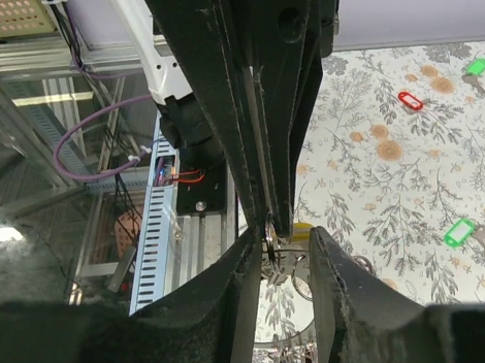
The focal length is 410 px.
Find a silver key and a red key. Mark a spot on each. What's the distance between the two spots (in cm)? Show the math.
Silver key: at (472, 79), depth ≈ 70.2 cm
Red key: at (407, 98), depth ≈ 67.9 cm
Difference across the image ≈ 12.7 cm
Depth difference = 70.2 - 67.9 = 2.3 cm
Total distance = sqrt(difference across the image^2 + depth difference^2) = sqrt(12.7^2 + 2.3^2) = 12.9 cm
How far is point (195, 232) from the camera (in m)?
0.55
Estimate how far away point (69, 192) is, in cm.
59.8
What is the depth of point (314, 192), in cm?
58.0
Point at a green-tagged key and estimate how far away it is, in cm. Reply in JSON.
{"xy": [462, 229], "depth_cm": 53.5}
